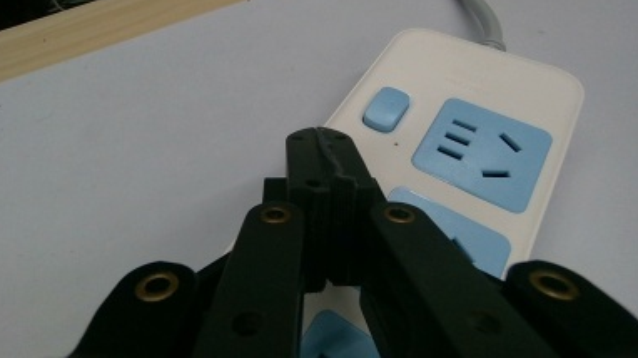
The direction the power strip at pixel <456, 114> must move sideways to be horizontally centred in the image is left.
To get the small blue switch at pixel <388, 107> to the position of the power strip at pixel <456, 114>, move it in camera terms 1 inch to the right, 0 inches down and 0 inches back.
